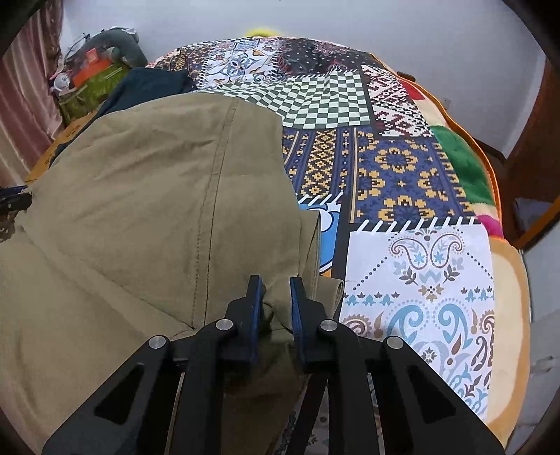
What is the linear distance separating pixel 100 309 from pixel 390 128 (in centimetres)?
31.5

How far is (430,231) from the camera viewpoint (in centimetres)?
11.6

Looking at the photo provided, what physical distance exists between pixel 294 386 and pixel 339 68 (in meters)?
0.48

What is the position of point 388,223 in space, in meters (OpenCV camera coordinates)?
(0.080, -0.006, 0.137)

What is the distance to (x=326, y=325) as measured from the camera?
7.5 cm

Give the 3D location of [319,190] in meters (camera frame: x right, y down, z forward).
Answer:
(0.040, -0.036, 0.185)

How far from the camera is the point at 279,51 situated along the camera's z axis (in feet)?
1.29

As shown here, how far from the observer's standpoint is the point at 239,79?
0.39 metres

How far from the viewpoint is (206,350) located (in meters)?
0.06

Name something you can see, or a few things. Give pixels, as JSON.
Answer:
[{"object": "pants", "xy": [157, 195]}]

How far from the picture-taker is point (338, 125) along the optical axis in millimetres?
245

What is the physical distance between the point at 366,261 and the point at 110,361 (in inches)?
6.26

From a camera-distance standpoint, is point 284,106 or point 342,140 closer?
point 342,140

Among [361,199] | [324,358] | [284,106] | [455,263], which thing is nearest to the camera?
[324,358]

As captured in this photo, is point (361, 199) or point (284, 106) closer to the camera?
point (361, 199)

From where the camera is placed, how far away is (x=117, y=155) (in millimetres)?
126

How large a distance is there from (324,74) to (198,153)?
0.34 metres

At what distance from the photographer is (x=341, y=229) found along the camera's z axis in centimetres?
14.8
